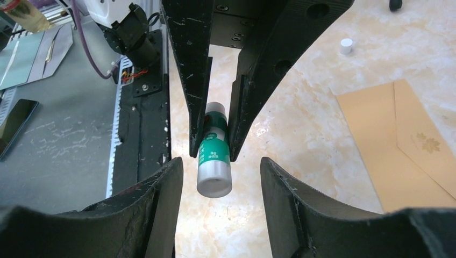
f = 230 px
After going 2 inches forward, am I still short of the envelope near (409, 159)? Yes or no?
yes
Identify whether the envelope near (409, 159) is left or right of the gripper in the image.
right
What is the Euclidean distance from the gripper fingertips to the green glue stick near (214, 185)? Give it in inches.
1.0 inches
